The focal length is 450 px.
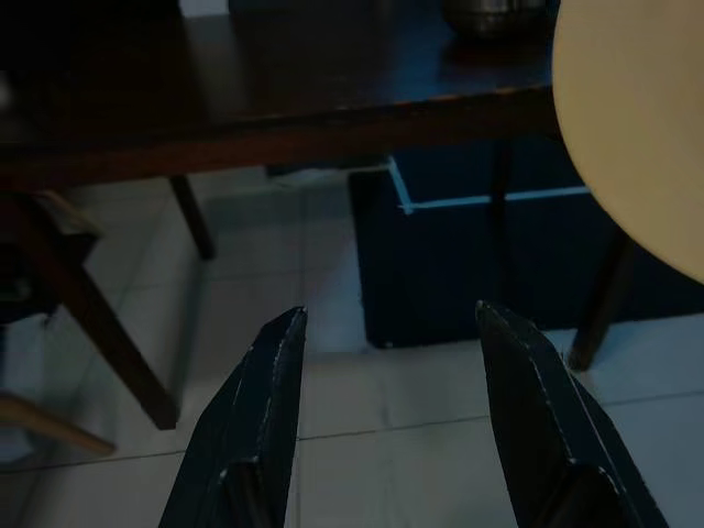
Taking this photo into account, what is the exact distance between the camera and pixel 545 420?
2.93 inches

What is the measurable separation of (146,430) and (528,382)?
3.433 feet

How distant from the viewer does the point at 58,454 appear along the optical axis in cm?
92.4

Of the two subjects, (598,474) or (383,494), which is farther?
(383,494)

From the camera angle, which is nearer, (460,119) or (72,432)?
(460,119)

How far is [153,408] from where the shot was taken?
0.888m

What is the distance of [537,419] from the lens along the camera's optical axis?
0.077 m

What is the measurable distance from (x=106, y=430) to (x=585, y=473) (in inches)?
43.50

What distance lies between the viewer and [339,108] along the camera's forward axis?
0.532m

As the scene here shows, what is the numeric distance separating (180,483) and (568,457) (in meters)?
0.058

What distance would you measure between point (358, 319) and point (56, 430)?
0.656 meters

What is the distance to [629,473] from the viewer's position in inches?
2.53

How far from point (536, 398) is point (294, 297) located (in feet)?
3.723

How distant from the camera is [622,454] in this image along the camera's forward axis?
0.220ft

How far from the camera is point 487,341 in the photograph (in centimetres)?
10.4

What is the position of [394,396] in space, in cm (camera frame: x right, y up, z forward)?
(8.3, -29.3, 97.5)

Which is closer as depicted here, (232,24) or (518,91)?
(518,91)

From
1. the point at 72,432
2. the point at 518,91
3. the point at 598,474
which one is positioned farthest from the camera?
the point at 72,432

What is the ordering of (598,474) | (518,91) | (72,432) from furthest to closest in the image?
(72,432) > (518,91) > (598,474)

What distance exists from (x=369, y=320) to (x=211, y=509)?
1071 mm

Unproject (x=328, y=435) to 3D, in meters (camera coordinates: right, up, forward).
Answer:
(-0.057, -0.358, 0.924)

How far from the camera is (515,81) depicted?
1.808 ft

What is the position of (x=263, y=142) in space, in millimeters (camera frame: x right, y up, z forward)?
(-113, 146, 548)
